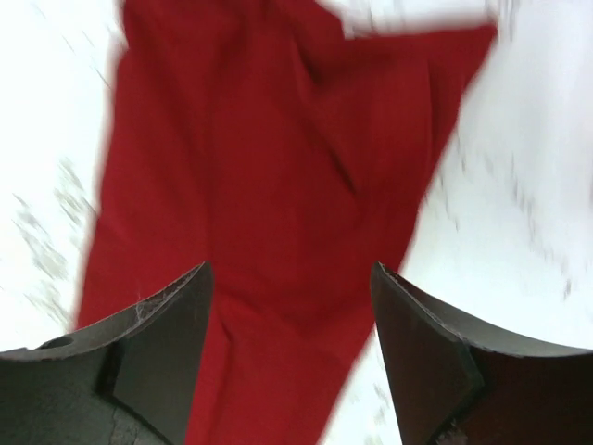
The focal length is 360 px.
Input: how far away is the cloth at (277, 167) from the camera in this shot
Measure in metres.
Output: 0.239 m
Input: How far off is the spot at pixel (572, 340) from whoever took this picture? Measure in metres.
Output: 0.245 m
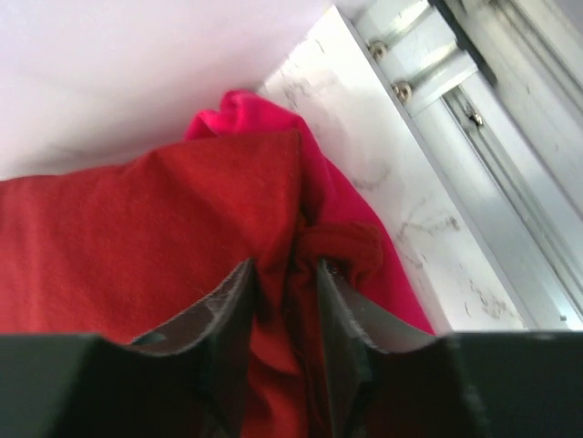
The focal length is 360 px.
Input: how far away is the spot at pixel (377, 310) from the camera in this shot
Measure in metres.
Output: 0.093 m
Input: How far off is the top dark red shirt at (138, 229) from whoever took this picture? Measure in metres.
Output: 0.159 m
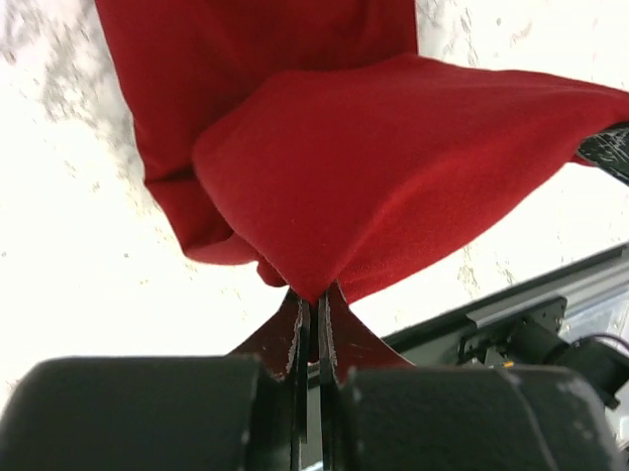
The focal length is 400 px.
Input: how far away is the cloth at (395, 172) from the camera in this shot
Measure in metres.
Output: 0.138 m
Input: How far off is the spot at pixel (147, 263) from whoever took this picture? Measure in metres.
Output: 0.297 m
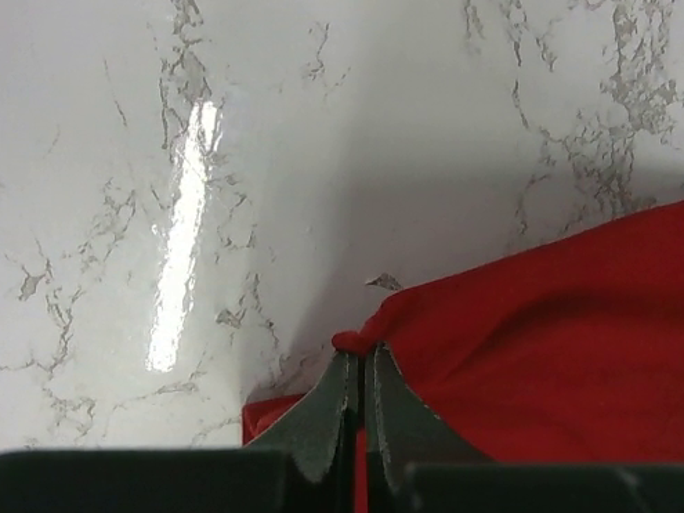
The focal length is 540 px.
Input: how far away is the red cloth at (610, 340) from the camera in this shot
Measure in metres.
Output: 0.214 m
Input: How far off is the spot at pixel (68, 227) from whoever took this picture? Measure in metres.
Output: 0.197 m
